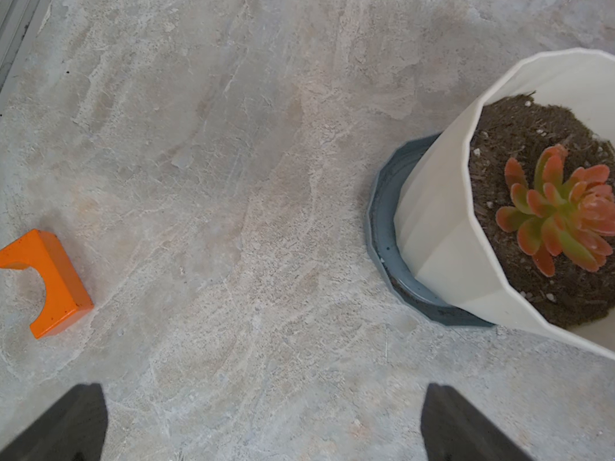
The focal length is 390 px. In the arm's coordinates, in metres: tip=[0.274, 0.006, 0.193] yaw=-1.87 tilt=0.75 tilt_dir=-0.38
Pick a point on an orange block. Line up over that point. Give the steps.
Orange block: at (36, 252)
Spot straight below the gripper: (246, 331)
Error right in the image ≈ -0.140 m
Error up in the image ≈ 0.049 m
Image right, in the arm's axes = (cos(yaw), sin(yaw)) = (cos(-1.87), sin(-1.87)) = (-0.295, -0.956)
Image up, in the arm's axes = (-sin(yaw), cos(yaw)) = (0.956, -0.295)
Move = error right × image right + error up × image up = -0.140 × (-0.295, -0.956) + 0.049 × (0.956, -0.295) = (0.088, 0.119) m
New position = tip + move = (0.274, 0.006) + (0.088, 0.119) = (0.362, 0.125) m
Length of the move = √(0.088² + 0.119²) = 0.148 m
Lined up already (within 0.02 m)? 0.148 ≥ 0.02, so no
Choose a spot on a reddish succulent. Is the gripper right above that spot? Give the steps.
Reddish succulent: at (560, 218)
Spot straight below the gripper: (246, 331)
Error right in the image ≈ 0.163 m
Error up in the image ≈ 0.060 m
Image right, in the arm's axes = (cos(yaw), sin(yaw)) = (cos(-1.87), sin(-1.87)) = (-0.295, -0.956)
Image up, in the arm's axes = (-sin(yaw), cos(yaw)) = (0.956, -0.295)
Move = error right × image right + error up × image up = 0.163 × (-0.295, -0.956) + 0.060 × (0.956, -0.295) = (0.009, -0.174) m
New position = tip + move = (0.274, 0.006) + (0.009, -0.174) = (0.283, -0.168) m
Length of the move = √(0.009² + (-0.174)²) = 0.174 m
Lined up (within 0.02 m)? 0.174 ≥ 0.02, so no
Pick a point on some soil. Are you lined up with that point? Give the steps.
Soil: at (575, 297)
Spot straight below the gripper: (246, 331)
Error right in the image ≈ 0.177 m
Error up in the image ≈ 0.021 m
Image right, in the arm's axes = (cos(yaw), sin(yaw)) = (cos(-1.87), sin(-1.87)) = (-0.295, -0.956)
Image up, in the arm's axes = (-sin(yaw), cos(yaw)) = (0.956, -0.295)
Move = error right × image right + error up × image up = 0.177 × (-0.295, -0.956) + 0.021 × (0.956, -0.295) = (-0.032, -0.175) m
New position = tip + move = (0.274, 0.006) + (-0.032, -0.175) = (0.242, -0.169) m
Length of the move = √((-0.032)² + (-0.175)²) = 0.178 m
Lined up (within 0.02 m)? 0.178 ≥ 0.02, so no
